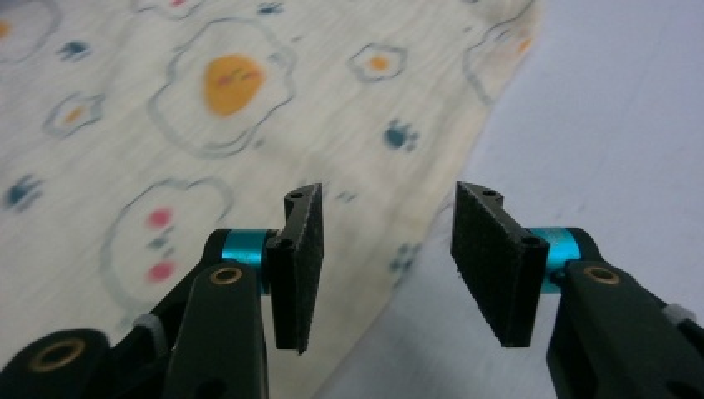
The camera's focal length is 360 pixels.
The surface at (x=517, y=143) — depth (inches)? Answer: 6.1
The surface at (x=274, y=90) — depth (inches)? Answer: 7.0
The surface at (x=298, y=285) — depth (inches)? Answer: 2.9
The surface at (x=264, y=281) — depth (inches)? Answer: 3.0
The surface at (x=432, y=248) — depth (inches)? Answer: 5.2
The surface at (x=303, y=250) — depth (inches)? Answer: 3.0
